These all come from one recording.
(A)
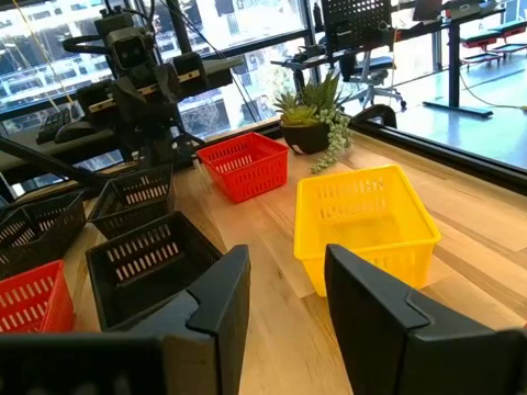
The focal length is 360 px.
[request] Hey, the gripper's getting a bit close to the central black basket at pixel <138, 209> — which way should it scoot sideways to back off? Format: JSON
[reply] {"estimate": "right"}
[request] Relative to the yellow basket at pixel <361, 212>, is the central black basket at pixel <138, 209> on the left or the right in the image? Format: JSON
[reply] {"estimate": "left"}
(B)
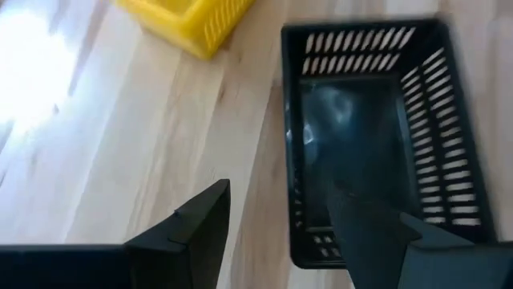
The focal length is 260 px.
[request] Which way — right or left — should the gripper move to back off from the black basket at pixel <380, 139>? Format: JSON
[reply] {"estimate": "left"}
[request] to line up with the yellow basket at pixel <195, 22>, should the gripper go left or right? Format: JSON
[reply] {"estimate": "left"}
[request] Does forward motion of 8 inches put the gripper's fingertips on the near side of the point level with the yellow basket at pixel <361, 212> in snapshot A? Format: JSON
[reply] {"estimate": true}
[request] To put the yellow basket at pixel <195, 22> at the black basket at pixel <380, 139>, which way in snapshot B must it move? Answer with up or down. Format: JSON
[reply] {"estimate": "down"}
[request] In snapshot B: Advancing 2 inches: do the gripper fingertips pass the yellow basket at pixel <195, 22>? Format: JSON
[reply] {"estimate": false}
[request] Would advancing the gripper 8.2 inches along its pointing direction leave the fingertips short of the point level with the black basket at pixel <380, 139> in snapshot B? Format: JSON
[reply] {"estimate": false}
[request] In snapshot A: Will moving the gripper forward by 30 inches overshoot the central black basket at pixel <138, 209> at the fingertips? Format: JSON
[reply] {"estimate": true}
